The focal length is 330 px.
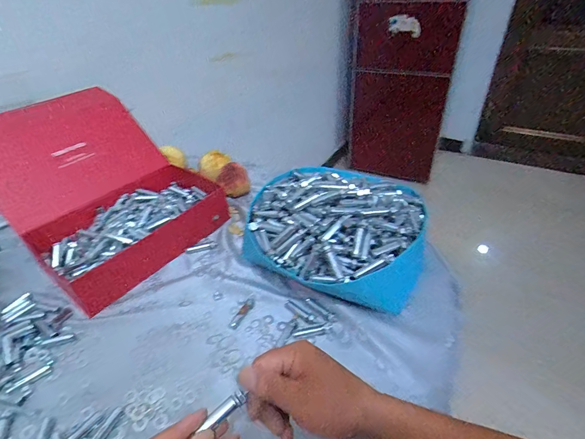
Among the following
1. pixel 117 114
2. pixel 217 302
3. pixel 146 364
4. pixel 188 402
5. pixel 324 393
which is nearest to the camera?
pixel 324 393

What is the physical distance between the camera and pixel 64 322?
49.6cm

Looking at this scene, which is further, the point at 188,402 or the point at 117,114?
the point at 117,114

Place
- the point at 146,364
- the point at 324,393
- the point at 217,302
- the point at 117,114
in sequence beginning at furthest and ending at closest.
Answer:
the point at 117,114, the point at 217,302, the point at 146,364, the point at 324,393

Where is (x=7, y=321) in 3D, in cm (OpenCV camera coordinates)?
(-42.6, 15.2, 49.9)

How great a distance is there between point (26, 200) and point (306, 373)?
22.54 inches

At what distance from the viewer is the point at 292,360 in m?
0.307

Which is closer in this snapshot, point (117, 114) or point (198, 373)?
point (198, 373)

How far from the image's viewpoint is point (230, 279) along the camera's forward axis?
1.814 ft

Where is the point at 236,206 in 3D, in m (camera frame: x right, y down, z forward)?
(-0.120, -0.028, 0.712)

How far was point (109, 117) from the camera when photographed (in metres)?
0.689

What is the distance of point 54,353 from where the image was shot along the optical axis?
0.461m

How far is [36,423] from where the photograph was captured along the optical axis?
1.285 feet

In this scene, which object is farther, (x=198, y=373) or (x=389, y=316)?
(x=389, y=316)

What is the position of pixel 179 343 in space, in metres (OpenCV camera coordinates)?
(-0.159, 0.175, 0.469)

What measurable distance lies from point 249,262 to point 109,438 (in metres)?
0.298

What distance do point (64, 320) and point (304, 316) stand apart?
359mm

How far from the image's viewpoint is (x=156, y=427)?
38.4cm

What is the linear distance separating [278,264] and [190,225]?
0.798ft

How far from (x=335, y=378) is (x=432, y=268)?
0.311 meters

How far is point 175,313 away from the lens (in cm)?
50.5

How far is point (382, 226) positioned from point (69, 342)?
473mm

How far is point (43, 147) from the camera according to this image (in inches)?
24.19
